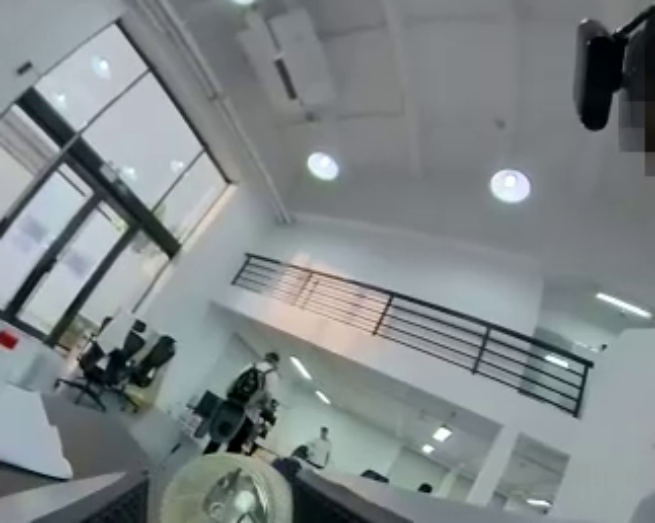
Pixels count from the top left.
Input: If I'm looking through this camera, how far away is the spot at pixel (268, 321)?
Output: 4.87 meters.
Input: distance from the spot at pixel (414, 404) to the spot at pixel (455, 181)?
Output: 3.31 meters.
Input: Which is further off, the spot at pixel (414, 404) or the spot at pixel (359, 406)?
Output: The spot at pixel (359, 406).
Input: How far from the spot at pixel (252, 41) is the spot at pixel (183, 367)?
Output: 5.29 meters.
